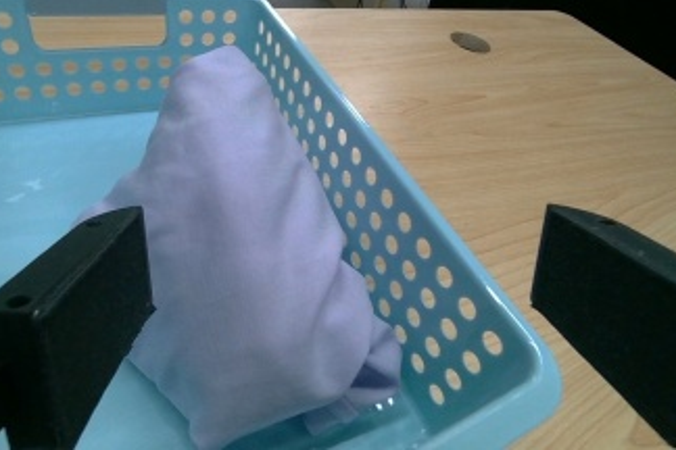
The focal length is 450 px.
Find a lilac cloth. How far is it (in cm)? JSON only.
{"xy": [266, 344], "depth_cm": 15.2}
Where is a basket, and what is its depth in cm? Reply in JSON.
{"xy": [1, 119], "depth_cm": 29.0}
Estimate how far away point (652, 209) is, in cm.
35.8
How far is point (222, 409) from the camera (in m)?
0.153
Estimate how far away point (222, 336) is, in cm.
15.5
